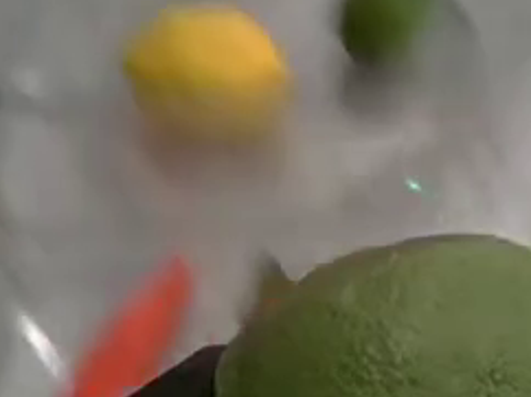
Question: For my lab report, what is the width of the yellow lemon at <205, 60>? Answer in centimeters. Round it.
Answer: 7

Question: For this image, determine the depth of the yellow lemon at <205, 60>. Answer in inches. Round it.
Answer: 12

